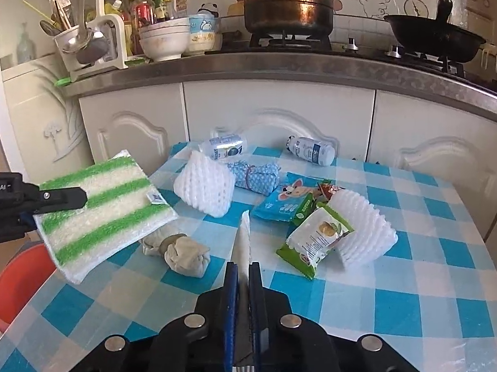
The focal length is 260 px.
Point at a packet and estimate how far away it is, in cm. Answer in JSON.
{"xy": [315, 237], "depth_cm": 25.8}
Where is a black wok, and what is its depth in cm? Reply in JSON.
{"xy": [436, 37], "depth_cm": 39.8}
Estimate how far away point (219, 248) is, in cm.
30.3
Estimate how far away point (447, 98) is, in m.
0.35
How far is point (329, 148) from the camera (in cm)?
45.4
